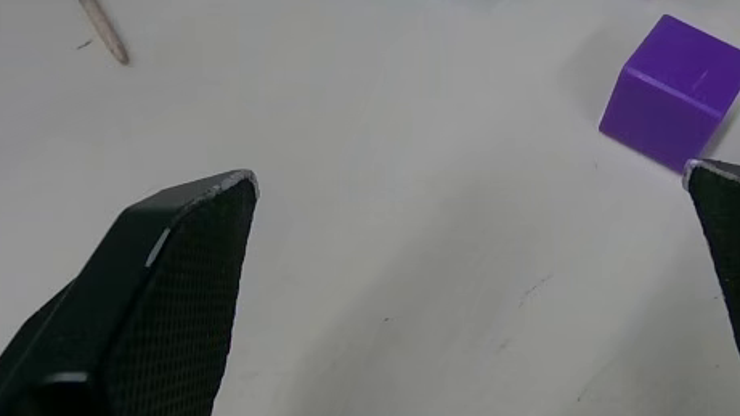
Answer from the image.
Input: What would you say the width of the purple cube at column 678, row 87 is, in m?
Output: 0.029 m
